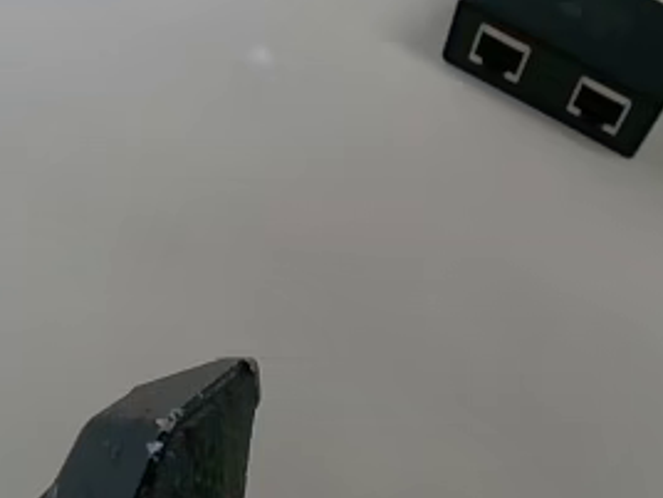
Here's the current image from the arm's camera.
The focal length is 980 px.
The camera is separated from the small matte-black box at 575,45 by 0.23 m.
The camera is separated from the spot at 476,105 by 0.23 m.
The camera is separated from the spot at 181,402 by 0.08 m.
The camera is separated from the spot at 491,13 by 0.23 m.
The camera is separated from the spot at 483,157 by 0.22 m.
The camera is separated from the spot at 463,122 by 0.23 m.
